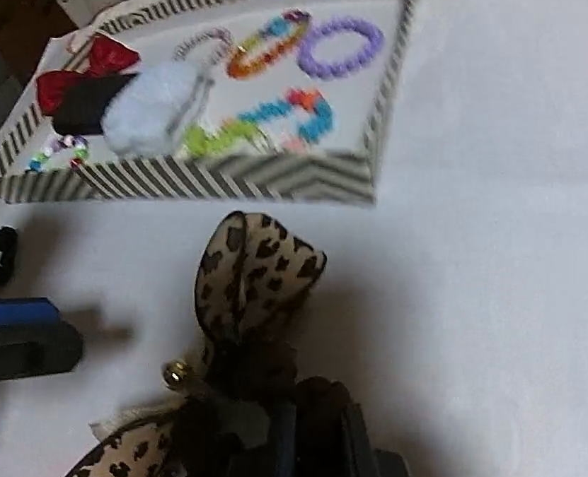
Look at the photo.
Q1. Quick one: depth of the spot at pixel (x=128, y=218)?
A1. 10.1 in.

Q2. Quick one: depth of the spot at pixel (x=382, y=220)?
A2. 8.0 in.

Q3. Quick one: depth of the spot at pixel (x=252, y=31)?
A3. 13.5 in.

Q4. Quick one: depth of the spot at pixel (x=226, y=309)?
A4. 5.8 in.

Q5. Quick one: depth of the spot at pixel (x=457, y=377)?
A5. 6.0 in.

